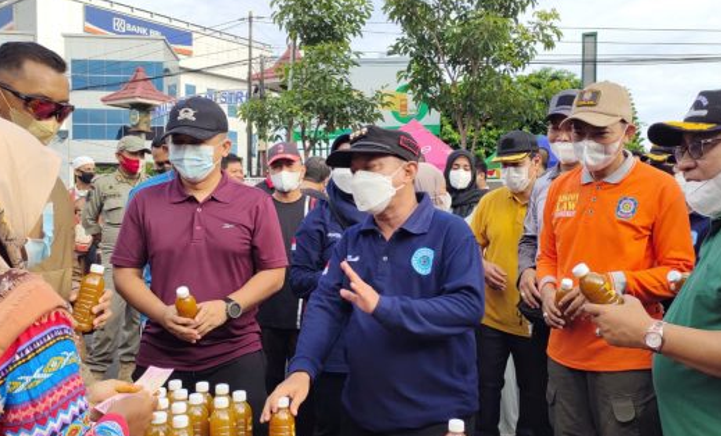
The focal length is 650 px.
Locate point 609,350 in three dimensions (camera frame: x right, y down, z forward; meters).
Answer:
(1.07, 0.57, 2.76)

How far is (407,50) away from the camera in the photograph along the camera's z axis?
10879 mm

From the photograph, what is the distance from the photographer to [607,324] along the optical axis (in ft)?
6.70

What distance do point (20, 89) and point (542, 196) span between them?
8.85ft

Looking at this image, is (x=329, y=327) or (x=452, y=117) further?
(x=452, y=117)

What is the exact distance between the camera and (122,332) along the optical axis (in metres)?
6.43

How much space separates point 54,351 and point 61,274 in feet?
4.02

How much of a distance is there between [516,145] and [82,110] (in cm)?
4844

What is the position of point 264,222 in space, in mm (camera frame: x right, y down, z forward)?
(-467, 24, 3170)

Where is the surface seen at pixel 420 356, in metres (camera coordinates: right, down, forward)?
(0.23, 0.53, 2.47)

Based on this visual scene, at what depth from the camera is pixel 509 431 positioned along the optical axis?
5063 millimetres

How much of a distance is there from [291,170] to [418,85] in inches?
265

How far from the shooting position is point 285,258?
3.24m

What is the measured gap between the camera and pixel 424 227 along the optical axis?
257 cm

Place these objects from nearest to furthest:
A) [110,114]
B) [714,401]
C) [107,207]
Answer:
[714,401] → [107,207] → [110,114]

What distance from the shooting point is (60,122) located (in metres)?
2.73

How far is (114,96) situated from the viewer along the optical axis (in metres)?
24.7

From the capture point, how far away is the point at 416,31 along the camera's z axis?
10.7m

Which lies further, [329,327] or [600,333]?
[329,327]

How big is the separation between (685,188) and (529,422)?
2.36m

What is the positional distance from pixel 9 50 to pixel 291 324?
8.45 ft

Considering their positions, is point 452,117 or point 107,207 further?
point 452,117

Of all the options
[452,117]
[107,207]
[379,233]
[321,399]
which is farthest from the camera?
[452,117]
